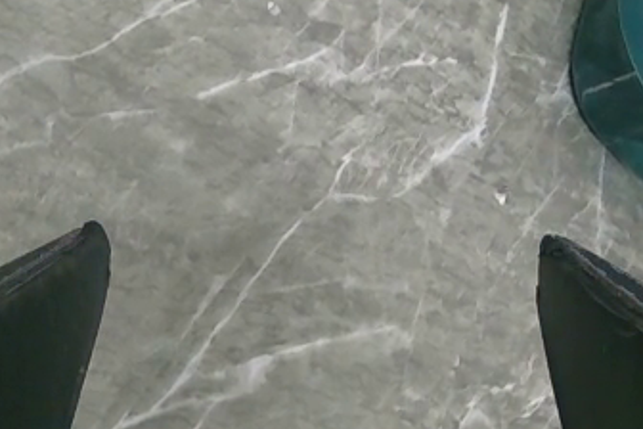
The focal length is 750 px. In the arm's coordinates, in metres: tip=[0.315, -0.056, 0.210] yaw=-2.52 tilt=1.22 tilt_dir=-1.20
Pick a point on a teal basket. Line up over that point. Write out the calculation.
Teal basket: pixel (640, 102)
Going straight down, the gripper lands at: (61, 302)
Error right in the picture ≈ 0.311 m
Error up in the picture ≈ 0.135 m
Picture right, in the arm's axes = (cos(yaw), sin(yaw)) = (cos(-2.52), sin(-2.52)) = (-0.813, -0.582)
Picture up, in the arm's axes = (-sin(yaw), cos(yaw)) = (0.582, -0.813)
Move = error right × picture right + error up × picture up = 0.311 × (-0.813, -0.582) + 0.135 × (0.582, -0.813) = (-0.174, -0.291) m
Goal = tip + move = (0.315, -0.056) + (-0.174, -0.291) = (0.141, -0.347) m
Length of the move = √((-0.174)² + (-0.291)²) = 0.339 m
Lined up before the move (within 0.02 m)? 0.339 ≥ 0.02, so no
